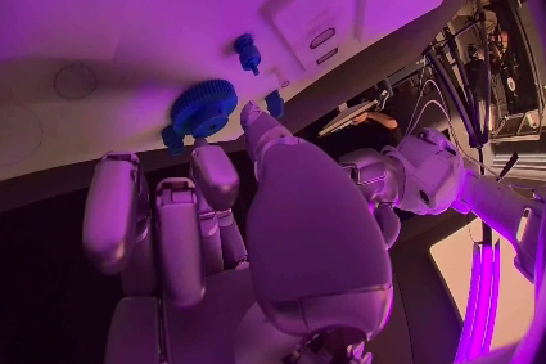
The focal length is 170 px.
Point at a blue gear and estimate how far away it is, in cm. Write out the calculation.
Position in the image: (203, 109)
Endpoints: (172, 125), (235, 94)
Span in the image = √((235 - 172)² + (125 - 94)²) = 70 px
True span ≈ 5.7 cm
Distance = focal length × true span / span in the image = 170 × 5.7 / 70 = 13.8 cm
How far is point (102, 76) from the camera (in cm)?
6.6
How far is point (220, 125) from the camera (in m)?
0.157
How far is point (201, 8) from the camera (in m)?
0.067
